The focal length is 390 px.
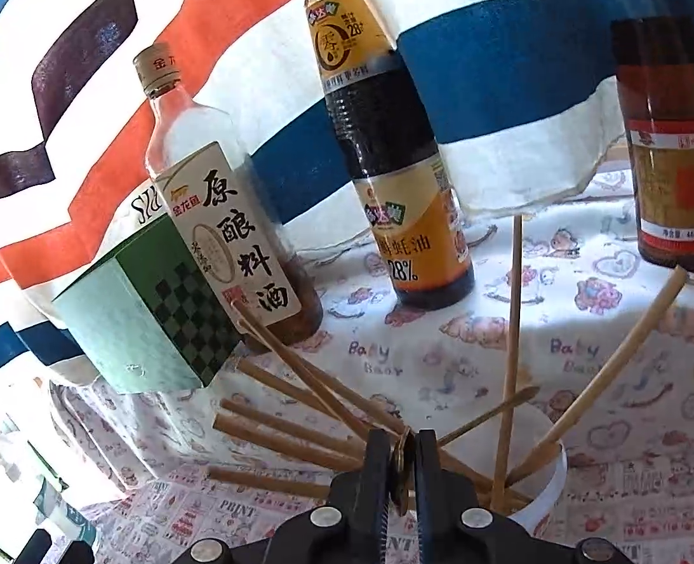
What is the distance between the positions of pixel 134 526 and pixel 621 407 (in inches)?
22.04

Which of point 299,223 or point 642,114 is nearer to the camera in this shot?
point 642,114

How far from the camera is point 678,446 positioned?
199 mm

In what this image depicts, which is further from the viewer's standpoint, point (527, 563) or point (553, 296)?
point (553, 296)

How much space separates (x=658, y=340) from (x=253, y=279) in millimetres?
274

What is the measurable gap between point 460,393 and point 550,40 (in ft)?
0.723

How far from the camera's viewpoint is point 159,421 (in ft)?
1.379

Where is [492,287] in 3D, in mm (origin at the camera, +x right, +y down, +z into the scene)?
(99, 2, 255)

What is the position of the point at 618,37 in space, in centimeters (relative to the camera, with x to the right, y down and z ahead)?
(14.8, -15.5, 15.5)

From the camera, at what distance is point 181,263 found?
30.5 centimetres

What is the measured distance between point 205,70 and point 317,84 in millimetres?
91

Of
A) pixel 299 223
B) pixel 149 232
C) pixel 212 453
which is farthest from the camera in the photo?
pixel 212 453

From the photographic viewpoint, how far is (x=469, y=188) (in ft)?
0.652

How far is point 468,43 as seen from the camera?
0.150m

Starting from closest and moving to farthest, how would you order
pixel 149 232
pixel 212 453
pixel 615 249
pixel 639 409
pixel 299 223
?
pixel 639 409, pixel 615 249, pixel 149 232, pixel 299 223, pixel 212 453

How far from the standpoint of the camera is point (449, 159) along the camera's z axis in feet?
0.653

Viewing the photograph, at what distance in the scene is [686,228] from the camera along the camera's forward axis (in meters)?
0.171

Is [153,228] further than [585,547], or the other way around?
[153,228]

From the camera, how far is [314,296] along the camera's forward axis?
31.1 cm

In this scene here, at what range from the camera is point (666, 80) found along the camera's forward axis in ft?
0.473

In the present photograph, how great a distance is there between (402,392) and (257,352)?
0.127 metres

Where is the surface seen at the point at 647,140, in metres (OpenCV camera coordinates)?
(0.168, -0.092, 0.167)

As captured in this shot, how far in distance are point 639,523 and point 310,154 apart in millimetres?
365
